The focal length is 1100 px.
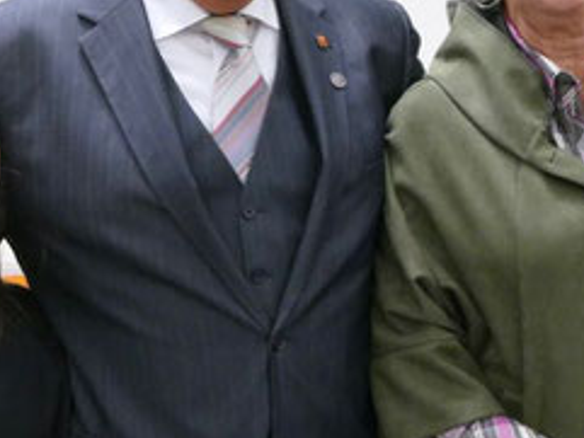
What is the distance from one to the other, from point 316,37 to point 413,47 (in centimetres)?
24

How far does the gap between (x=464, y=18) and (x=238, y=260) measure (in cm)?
47

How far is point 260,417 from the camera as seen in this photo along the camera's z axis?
1.49 meters

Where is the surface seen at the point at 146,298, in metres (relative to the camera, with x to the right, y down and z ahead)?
(-0.19, 0.10, 1.47)

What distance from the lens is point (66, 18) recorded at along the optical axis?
151 centimetres

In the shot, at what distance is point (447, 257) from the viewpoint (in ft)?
4.82

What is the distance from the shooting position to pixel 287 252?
149cm

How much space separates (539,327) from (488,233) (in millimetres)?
139

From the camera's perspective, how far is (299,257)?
1474 millimetres

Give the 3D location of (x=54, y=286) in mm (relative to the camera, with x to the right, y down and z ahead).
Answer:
(-330, 93, 1563)

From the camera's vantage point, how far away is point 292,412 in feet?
4.92

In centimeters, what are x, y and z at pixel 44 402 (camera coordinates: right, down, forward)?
(-34, 25, 156)

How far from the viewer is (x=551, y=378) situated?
4.72ft

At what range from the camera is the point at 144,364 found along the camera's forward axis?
1.50 metres

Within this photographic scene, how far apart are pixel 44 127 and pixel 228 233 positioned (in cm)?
29

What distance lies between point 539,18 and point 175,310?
0.63 meters

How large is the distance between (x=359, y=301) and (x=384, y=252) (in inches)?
3.0

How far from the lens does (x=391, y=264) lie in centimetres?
152
